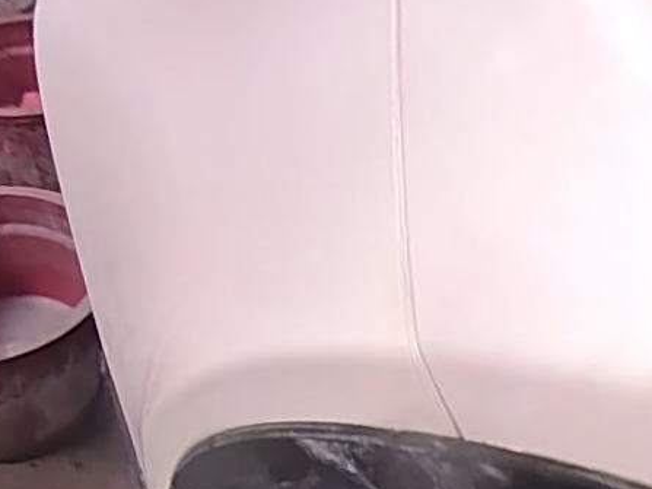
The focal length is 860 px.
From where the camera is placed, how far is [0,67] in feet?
3.742

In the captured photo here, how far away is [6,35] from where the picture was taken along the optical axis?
3.663 ft

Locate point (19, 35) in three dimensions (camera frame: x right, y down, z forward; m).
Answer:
(-0.405, -0.276, 1.119)

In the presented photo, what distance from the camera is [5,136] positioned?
1.090 meters

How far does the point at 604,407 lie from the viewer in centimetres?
18.2

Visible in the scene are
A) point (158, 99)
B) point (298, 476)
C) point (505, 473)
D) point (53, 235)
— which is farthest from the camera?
point (53, 235)

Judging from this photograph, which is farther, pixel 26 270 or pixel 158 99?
pixel 26 270

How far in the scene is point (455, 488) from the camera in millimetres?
232

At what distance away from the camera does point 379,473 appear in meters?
0.259

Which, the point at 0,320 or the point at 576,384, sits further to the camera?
the point at 0,320

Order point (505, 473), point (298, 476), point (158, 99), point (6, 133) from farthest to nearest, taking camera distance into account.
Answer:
1. point (6, 133)
2. point (158, 99)
3. point (298, 476)
4. point (505, 473)

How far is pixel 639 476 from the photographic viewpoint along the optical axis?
0.185 metres

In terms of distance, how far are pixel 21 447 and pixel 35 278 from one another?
0.655 feet

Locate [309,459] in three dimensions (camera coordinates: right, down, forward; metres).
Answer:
(-0.005, 0.071, 0.286)

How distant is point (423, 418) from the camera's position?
0.762 ft

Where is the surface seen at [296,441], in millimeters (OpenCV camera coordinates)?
(-10, 66, 287)

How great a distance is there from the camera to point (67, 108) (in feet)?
1.583

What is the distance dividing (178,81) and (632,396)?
0.311 m

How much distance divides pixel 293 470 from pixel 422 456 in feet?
0.267

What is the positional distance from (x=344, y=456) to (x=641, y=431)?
0.361 ft

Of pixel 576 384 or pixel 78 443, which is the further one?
pixel 78 443

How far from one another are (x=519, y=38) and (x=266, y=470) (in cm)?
19.9

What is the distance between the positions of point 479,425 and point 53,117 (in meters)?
0.360
